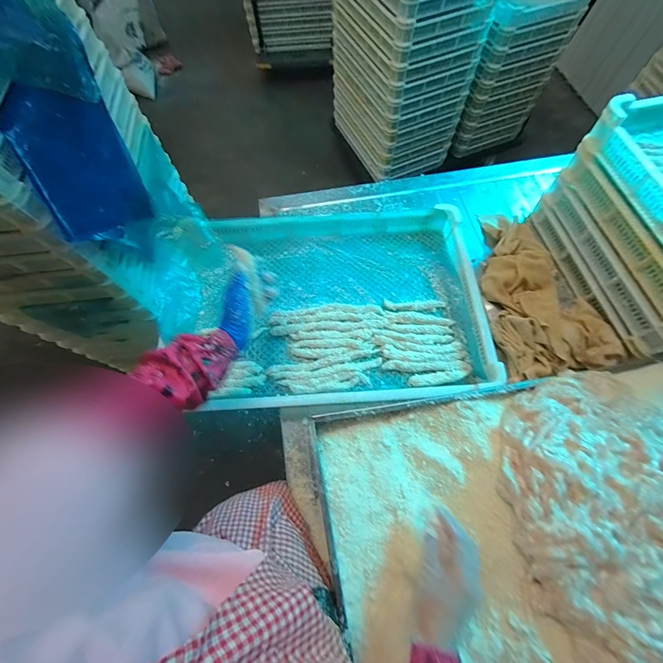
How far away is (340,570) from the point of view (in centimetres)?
39.1

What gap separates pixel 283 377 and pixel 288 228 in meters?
0.331

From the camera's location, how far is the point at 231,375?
538 millimetres

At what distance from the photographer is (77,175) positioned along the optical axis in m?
0.592

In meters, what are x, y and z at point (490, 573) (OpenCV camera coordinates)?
(0.205, 0.312, 0.393)

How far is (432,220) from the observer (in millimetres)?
662

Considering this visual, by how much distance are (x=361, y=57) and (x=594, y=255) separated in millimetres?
1348

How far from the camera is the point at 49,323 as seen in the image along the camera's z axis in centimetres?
83.4

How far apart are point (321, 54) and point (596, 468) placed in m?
2.501

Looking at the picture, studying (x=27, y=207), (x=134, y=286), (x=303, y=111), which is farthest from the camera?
(x=303, y=111)

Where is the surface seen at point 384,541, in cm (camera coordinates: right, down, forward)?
(7.3, 28.5, 41.4)

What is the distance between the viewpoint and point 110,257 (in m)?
0.692

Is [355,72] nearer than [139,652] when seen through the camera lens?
No

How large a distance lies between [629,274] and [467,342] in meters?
0.280

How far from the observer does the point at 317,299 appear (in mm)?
613

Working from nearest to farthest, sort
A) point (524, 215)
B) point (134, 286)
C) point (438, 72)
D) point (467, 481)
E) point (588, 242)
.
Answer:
point (467, 481)
point (588, 242)
point (524, 215)
point (134, 286)
point (438, 72)

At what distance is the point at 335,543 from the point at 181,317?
0.459 m

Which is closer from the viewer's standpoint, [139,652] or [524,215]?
[139,652]

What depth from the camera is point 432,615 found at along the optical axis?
0.326m

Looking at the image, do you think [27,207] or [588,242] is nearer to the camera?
[27,207]

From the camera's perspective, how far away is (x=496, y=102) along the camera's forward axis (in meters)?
1.465

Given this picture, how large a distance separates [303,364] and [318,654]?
1.213 ft

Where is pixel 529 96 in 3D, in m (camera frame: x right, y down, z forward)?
(0.985, -1.168, 1.516)
